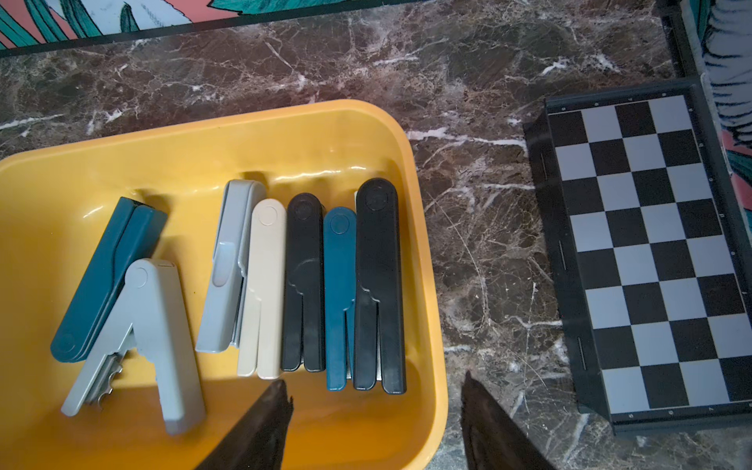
If a curtain were drawn across the photo starting from the left edge, would the chequered board at (672, 330) be hidden before the centre is?
No
Which half of a mirrored copy of this photo contains the part of the chequered board at (672, 330), left or right?
Left
